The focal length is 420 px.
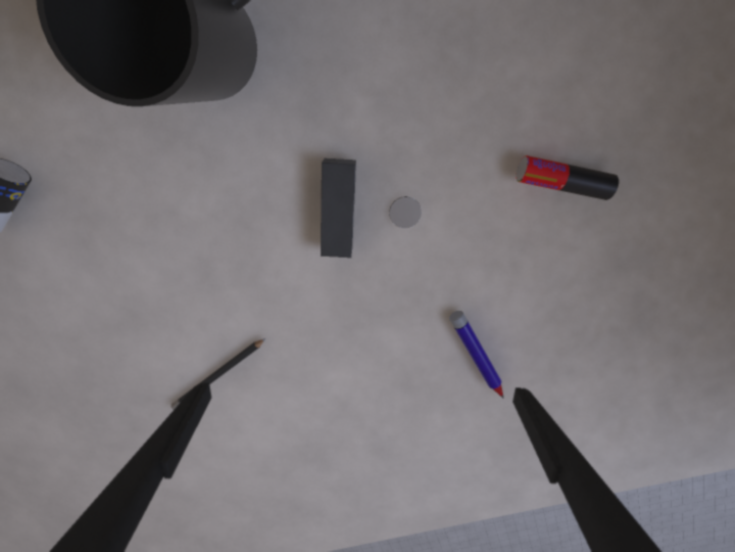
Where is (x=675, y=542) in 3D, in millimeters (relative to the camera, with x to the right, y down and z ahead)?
(1150, 994, 1559)

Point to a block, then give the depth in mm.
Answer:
[337, 207], 288 mm

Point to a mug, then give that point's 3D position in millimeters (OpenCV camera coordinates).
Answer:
[152,48], at (-134, -142, 260)

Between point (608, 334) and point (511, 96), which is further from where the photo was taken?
point (608, 334)

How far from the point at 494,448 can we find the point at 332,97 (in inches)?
13.60

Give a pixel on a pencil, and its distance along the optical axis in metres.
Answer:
(226,367), 0.361 metres

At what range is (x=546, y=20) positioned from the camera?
259 millimetres

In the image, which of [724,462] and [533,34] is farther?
[724,462]

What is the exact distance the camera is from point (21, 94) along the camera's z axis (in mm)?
279

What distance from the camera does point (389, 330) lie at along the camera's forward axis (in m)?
0.352

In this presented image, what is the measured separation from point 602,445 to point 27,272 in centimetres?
53.0

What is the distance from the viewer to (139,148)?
29.3cm

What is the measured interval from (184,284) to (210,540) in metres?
0.316

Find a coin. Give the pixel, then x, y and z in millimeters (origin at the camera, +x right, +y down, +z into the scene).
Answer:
(405, 212), at (28, -47, 308)

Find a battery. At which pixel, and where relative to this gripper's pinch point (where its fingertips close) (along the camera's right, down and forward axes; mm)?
(567, 178), offset (136, -98, 162)

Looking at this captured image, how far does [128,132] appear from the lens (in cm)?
28.8

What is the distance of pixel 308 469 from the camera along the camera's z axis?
41.9 centimetres

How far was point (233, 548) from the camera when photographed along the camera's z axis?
0.471m

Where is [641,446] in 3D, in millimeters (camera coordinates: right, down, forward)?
(264, 164, 402)

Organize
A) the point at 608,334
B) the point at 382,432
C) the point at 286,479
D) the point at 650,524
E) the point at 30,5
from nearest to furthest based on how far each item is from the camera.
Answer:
the point at 30,5 < the point at 608,334 < the point at 382,432 < the point at 286,479 < the point at 650,524

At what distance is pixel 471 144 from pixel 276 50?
143 mm

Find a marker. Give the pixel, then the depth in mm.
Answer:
[476, 351], 344 mm

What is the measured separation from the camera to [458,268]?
328 mm
